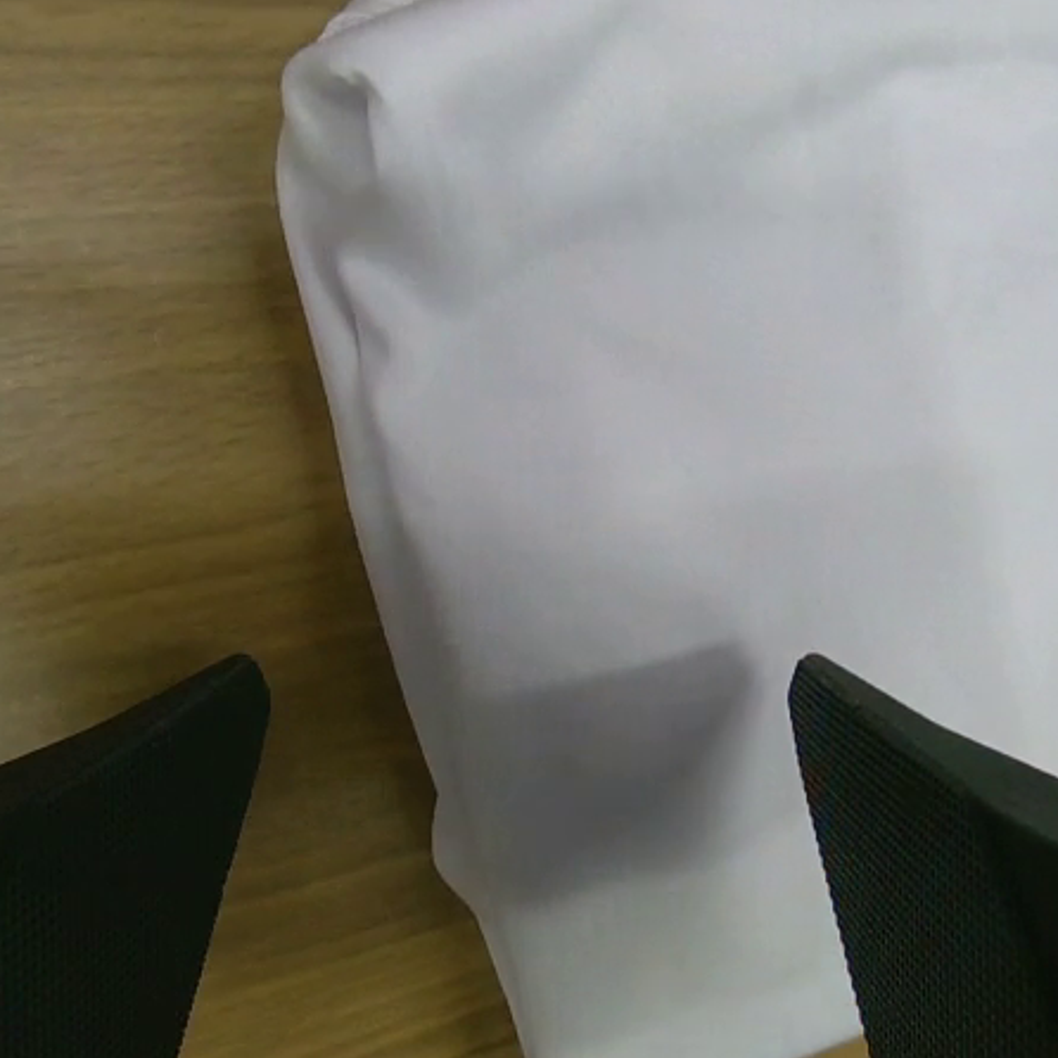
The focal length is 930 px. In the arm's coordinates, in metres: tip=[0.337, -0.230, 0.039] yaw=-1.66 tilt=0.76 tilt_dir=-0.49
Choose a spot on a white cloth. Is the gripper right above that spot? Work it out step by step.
White cloth: at (769, 323)
Spot straight below the gripper: (521, 678)
Gap right in the image ≈ 0.043 m
Gap up in the image ≈ 0.056 m
Image right, in the arm's axes = (cos(yaw), sin(yaw)) = (cos(-1.66), sin(-1.66)) = (-0.089, -0.996)
Image up, in the arm's axes = (-sin(yaw), cos(yaw)) = (0.996, -0.089)
Move = gap right × image right + gap up × image up = 0.043 × (-0.089, -0.996) + 0.056 × (0.996, -0.089) = (0.052, -0.048) m
Target = tip + move = (0.337, -0.230) + (0.052, -0.048) = (0.389, -0.278) m
Length of the move = √(0.052² + (-0.048)²) = 0.071 m
Lined up (within 0.02 m)? 0.071 ≥ 0.02, so no
